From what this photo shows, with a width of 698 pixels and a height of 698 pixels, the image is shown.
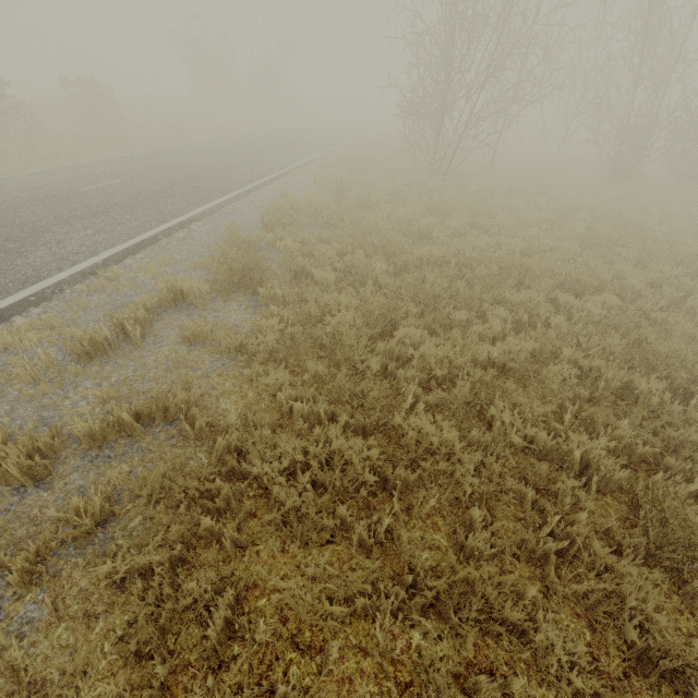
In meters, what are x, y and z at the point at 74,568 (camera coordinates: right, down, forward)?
(-2.13, 1.71, 2.71)

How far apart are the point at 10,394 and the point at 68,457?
140cm

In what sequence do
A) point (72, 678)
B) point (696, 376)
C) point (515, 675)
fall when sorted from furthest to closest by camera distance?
point (696, 376), point (515, 675), point (72, 678)

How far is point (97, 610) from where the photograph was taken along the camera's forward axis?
2.57 meters

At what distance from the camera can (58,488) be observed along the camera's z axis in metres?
3.16

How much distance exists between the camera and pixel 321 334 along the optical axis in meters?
5.29

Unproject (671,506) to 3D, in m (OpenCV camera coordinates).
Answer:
(2.79, 1.36, 3.02)

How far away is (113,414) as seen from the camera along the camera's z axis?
11.4 feet

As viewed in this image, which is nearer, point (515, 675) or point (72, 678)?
point (72, 678)

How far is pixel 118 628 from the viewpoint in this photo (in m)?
2.52

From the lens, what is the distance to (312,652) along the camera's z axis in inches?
98.0

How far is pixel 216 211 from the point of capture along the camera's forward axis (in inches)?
394

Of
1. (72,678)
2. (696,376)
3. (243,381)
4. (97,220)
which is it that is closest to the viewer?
(72,678)

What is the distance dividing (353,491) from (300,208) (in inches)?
365

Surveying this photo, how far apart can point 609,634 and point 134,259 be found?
864 cm

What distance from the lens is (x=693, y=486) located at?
3.31 meters

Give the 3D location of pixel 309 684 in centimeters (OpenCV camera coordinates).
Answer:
(-27, 227, 236)

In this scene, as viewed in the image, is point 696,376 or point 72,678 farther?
point 696,376

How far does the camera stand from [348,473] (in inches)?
132

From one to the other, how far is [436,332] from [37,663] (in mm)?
5396

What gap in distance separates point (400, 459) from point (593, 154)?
34.4 meters

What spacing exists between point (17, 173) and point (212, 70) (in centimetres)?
2987

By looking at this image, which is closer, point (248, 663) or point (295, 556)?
point (248, 663)
